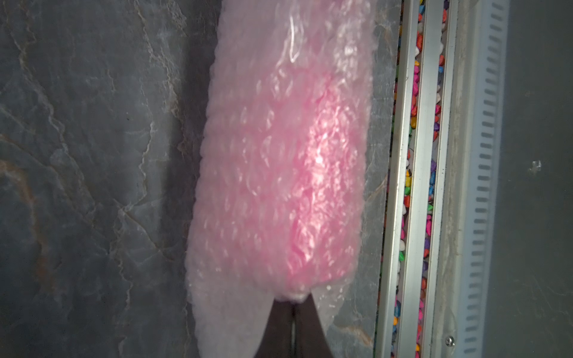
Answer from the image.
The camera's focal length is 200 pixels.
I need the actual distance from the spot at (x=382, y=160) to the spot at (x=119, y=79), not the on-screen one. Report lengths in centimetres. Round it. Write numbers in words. twenty-one centimetres
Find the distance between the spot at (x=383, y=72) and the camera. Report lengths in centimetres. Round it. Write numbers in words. eighteen centimetres
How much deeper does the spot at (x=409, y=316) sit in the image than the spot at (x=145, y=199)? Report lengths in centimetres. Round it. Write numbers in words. six centimetres
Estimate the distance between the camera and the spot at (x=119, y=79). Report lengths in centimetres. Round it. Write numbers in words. thirteen centimetres
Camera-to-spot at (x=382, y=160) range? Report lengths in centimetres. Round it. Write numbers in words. eighteen centimetres
